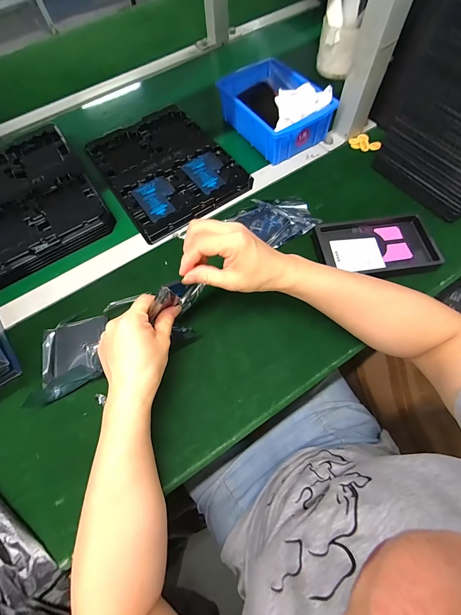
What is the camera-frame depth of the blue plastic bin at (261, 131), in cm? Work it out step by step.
Edge pixels: (239, 69), (317, 144)
Physical size across the view ≈ 20.2 cm
Apparent size = √((317 - 239)² + (144 - 69)²) = 108 px
Focal length ≈ 270 px
Depth = focal length · physical size / apparent size = 270 · 20.2 / 108 = 50.5 cm
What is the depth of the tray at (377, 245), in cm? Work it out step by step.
Edge pixels: (316, 254), (434, 241)
Physical size across the view ≈ 17.4 cm
Apparent size = √((434 - 316)² + (254 - 241)²) = 119 px
Depth = focal length · physical size / apparent size = 270 · 17.4 / 119 = 39.5 cm
